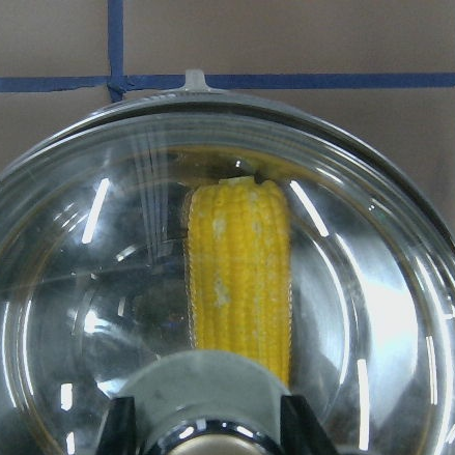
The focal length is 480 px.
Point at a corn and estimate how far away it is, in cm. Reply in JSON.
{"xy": [239, 271], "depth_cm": 22.9}
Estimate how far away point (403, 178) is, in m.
0.198
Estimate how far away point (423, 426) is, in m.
0.210
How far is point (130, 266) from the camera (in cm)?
28.8
